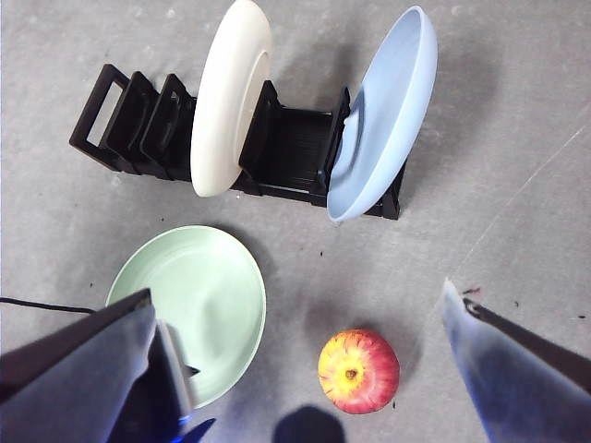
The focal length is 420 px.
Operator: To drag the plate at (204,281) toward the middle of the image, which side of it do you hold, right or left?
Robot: Right
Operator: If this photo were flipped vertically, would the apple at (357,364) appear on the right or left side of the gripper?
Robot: Right
